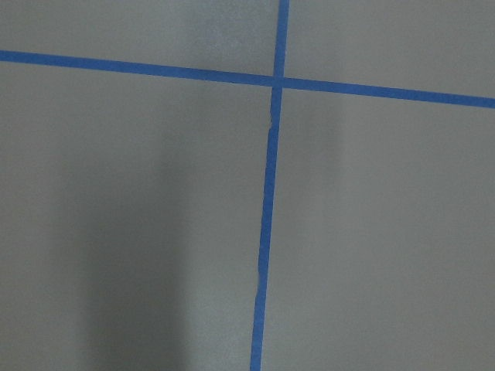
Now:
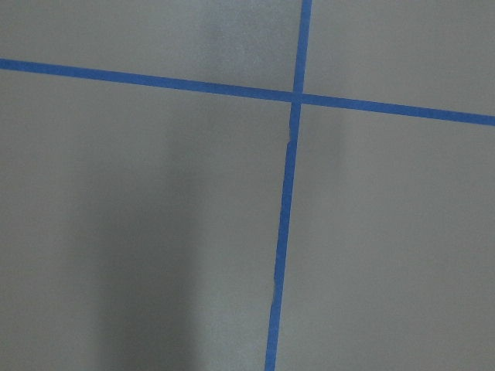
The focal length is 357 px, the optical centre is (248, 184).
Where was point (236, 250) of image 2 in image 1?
[218, 241]
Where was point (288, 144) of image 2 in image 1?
[269, 130]
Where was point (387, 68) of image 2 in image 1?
[370, 49]
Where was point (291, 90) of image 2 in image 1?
[271, 73]
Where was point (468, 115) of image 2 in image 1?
[454, 96]
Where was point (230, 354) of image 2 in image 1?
[215, 347]
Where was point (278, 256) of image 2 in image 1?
[261, 246]
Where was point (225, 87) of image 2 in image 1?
[202, 72]
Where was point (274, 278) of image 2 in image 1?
[259, 269]
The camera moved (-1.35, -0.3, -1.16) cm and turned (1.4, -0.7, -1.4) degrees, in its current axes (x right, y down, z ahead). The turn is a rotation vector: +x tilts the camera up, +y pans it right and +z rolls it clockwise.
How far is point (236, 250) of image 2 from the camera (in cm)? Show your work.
In image 1: (218, 241)
Lens distortion: small
With the camera's turn undone = (218, 241) rotated by (-1.4, 0.7, 1.4) degrees = (221, 249)
Shift in x = 221 - 236 = -15 px
Pixels from centre = 221 - 248 = -27 px
Depth = (focal length · move right - pixels from centre · move ahead) / shift = (357 · (-1.35) - (-27) · (-1.16)) / (-15) = (-481.95 - 31.32) / (-15) = -513.27 / (-15) = 34.2 cm
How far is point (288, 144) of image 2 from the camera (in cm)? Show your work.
In image 1: (269, 130)
Lens distortion: small
With the camera's turn undone = (269, 130) rotated by (-1.4, 0.7, 1.4) degrees = (275, 139)
Shift in x = 275 - 288 = -13 px
Pixels from centre = 275 - 248 = 27 px
Depth = (focal length · move right - pixels from centre · move ahead) / shift = (357 · (-1.35) - 27 · (-1.16)) / (-13) = (-481.95 - (-31.32)) / (-13) = -450.63 / (-13) = 34.7 cm
